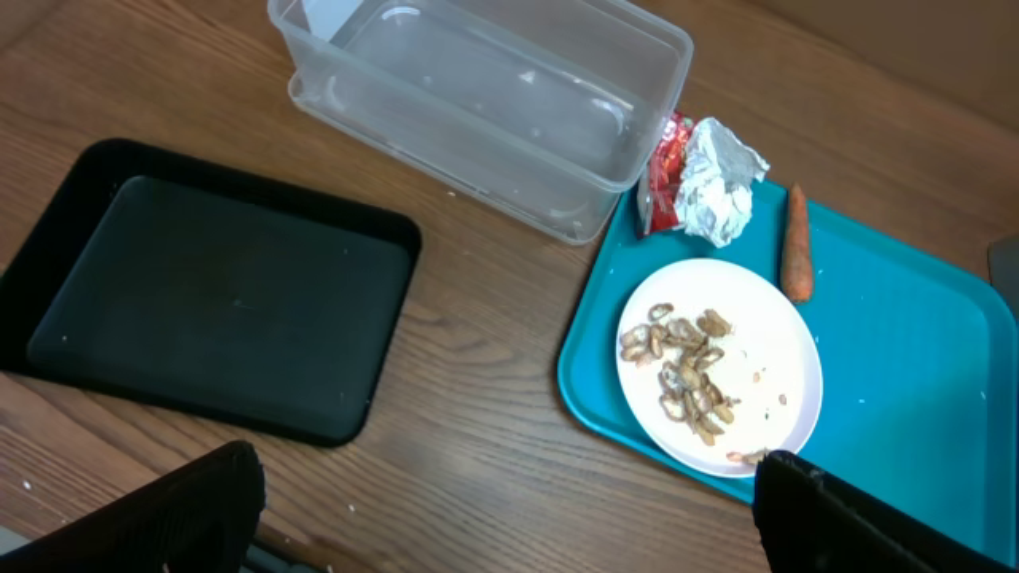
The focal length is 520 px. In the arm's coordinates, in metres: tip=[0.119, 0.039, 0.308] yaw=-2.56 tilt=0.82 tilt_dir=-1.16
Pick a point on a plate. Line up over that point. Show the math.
Plate: pixel (766, 373)
Spot straight below the gripper: (431, 475)
Error right in the image ≈ 0.284 m
Error up in the image ≈ 0.088 m
Image right, in the arm's axes = (cos(yaw), sin(yaw)) = (cos(-2.56), sin(-2.56)) = (-0.836, -0.549)
Image up, in the arm's axes = (-sin(yaw), cos(yaw)) = (0.549, -0.836)
Move = error right × image right + error up × image up = 0.284 × (-0.836, -0.549) + 0.088 × (0.549, -0.836) = (-0.189, -0.229) m
Goal = tip + move = (0.119, 0.039) + (-0.189, -0.229) = (-0.070, -0.190) m
Length of the move = √((-0.189)² + (-0.229)²) = 0.297 m
Lined up before the move (within 0.02 m)? 0.297 ≥ 0.02, so no
